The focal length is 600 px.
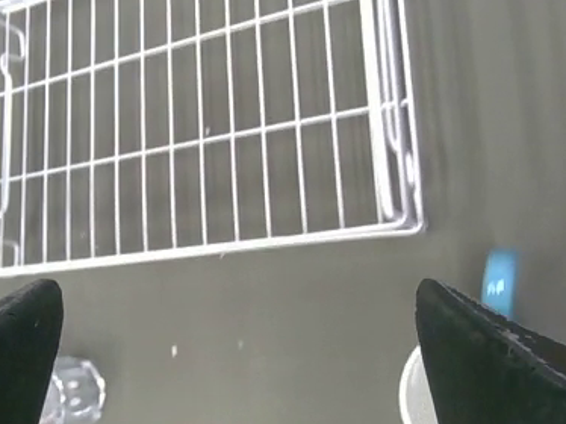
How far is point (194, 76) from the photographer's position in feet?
1.69

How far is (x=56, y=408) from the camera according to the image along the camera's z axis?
462 mm

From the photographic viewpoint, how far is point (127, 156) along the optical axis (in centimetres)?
53.0

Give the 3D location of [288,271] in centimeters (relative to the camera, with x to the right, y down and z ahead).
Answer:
(0.4, 4.6, 46.2)

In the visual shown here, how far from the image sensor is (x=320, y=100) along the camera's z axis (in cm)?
46.7

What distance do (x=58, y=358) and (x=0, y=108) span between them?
0.27 m

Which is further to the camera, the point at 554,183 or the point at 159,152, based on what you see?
the point at 159,152

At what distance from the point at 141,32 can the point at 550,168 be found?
0.36 m

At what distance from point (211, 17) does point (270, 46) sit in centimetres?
6.7

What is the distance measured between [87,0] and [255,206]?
0.28 meters

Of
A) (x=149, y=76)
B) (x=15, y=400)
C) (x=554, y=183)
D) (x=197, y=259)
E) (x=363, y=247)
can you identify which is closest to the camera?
(x=15, y=400)

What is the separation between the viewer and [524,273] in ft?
1.31

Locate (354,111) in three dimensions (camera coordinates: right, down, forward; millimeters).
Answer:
(54, -76, 452)

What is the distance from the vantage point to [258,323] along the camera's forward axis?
0.47 meters

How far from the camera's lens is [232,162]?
489mm

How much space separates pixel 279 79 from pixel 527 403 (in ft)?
1.36

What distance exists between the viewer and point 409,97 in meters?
0.44

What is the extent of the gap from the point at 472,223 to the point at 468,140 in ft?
0.19

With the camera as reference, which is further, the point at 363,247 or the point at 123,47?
the point at 123,47

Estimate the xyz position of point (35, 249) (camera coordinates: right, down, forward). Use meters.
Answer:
(-0.240, 0.036, 0.562)

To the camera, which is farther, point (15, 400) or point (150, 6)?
point (150, 6)

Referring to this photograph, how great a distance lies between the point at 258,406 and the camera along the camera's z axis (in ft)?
1.51

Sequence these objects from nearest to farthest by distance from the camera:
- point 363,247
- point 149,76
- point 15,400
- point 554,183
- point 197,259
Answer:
1. point 15,400
2. point 554,183
3. point 363,247
4. point 197,259
5. point 149,76
